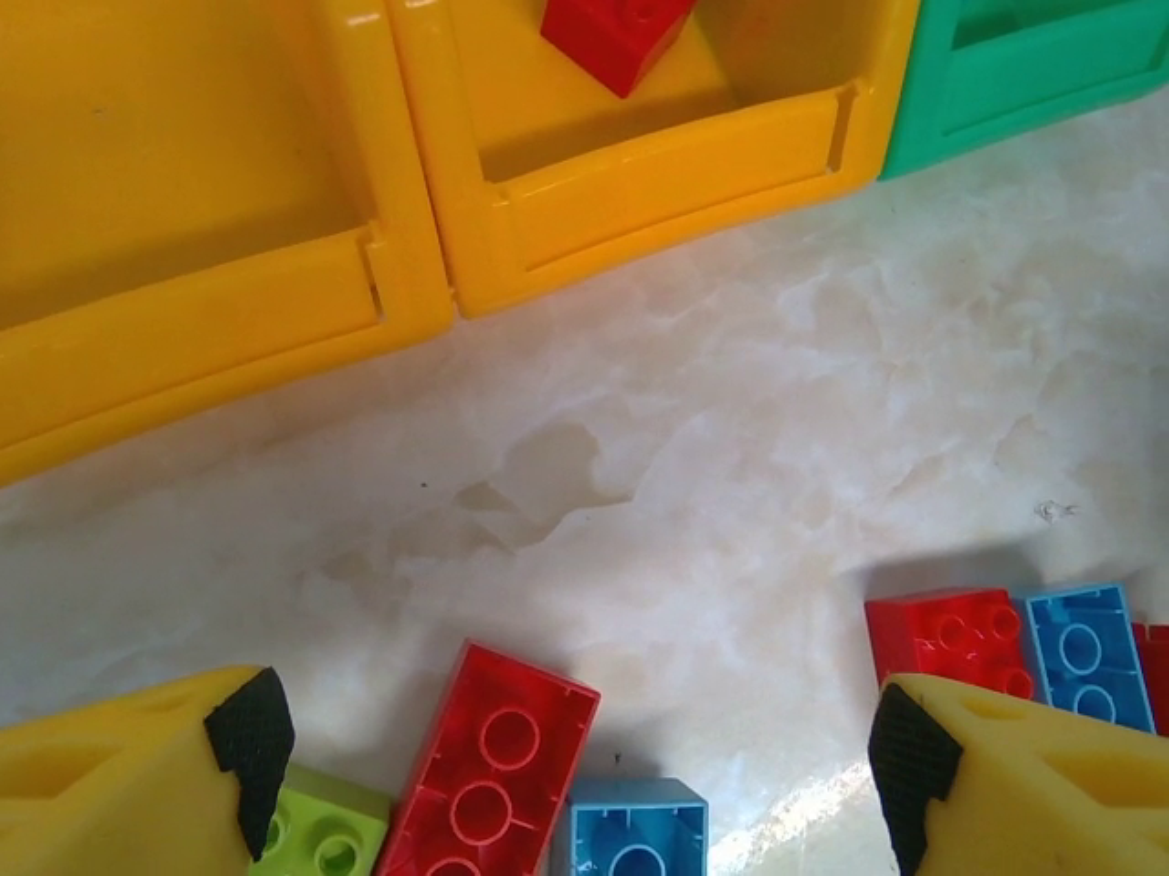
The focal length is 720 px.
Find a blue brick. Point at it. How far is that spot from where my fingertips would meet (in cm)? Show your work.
Where the fingertips would meet: at (578, 706), depth ≈ 9.4 cm
Blue brick: at (629, 831), depth ≈ 16.1 cm
Forward = object depth − fingertip depth = 16.1 − 9.4 = 6.7 cm
Right of the fingertips ≈ 1.2 cm
Down from the fingertips ≈ 5.3 cm
Total distance = √(forward² + right² + down²) = √(6.7² + 1.2² + 5.3²) = 8.6 cm
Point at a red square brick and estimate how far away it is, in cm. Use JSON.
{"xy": [612, 33], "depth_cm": 19.4}
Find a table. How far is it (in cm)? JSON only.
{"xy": [731, 422], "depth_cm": 20.4}
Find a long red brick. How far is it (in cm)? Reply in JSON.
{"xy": [495, 758], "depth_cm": 15.5}
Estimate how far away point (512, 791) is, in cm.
15.7
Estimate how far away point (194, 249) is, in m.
0.179
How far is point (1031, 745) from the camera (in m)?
0.070
